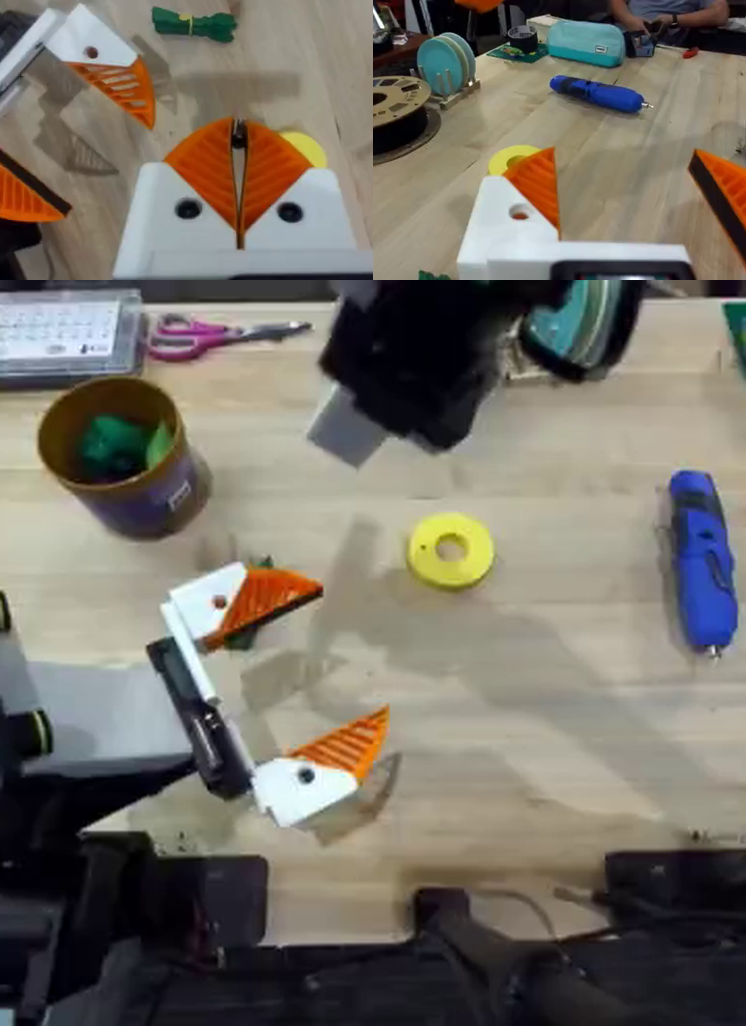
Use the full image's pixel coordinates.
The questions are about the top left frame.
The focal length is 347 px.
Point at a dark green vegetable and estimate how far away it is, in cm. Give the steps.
Position in the image: (193, 24)
Opposite edges: (152, 21), (234, 28)
Span in the image = sqrt((234 - 152)^2 + (28 - 21)^2) = 82 px
Actual span ≈ 9.5 cm
Depth = focal length * actual span / span in the image = 347 * 9.5 / 82 = 40.2 cm
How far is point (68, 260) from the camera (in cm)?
45.1
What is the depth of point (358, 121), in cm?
46.5
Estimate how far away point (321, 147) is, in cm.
44.7
